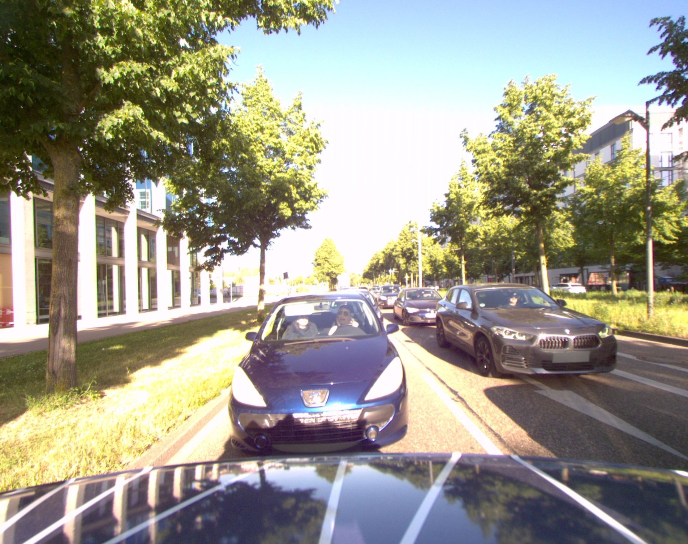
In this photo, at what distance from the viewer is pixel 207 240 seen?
13368 mm

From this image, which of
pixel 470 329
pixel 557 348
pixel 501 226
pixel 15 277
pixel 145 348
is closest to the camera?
pixel 557 348

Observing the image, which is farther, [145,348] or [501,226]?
[501,226]

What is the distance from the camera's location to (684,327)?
8.54m

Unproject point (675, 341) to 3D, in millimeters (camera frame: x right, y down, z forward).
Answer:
(7670, 1620, 7489)

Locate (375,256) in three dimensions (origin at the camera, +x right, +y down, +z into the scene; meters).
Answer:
(7.12, -3.44, 73.91)

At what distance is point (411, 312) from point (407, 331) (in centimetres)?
70

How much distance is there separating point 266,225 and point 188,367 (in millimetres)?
8278

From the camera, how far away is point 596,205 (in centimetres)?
2393

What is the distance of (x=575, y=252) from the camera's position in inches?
1674

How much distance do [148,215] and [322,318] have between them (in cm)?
2516

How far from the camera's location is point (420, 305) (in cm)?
1191

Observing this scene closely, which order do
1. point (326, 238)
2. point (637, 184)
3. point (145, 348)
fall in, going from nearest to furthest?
point (145, 348), point (637, 184), point (326, 238)

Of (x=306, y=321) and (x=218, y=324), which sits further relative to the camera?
(x=218, y=324)

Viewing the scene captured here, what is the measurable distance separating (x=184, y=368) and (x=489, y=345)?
235 inches

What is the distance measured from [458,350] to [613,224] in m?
24.4

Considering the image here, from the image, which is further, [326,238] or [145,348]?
[326,238]

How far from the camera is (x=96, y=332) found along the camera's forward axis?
13850mm

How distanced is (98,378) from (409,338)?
7.80m

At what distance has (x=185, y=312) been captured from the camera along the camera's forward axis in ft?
79.5

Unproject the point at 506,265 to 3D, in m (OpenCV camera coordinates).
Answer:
(30.23, -1.05, 61.27)

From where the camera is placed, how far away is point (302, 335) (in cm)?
454

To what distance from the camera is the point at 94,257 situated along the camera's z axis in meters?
19.0
